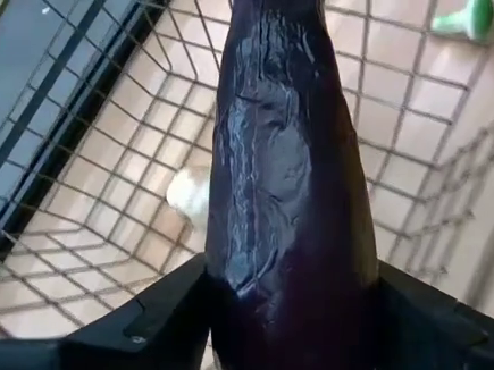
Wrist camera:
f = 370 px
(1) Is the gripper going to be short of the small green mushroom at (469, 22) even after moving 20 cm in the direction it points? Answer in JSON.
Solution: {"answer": false}
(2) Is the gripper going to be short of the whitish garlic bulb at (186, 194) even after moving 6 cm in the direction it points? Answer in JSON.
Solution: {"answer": true}
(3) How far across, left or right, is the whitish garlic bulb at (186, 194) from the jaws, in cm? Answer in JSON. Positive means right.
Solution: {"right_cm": -5.4}
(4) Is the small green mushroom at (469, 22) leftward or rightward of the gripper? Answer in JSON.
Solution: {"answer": "right"}
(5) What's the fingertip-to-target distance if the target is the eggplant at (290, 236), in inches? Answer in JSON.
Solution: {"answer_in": 1.4}
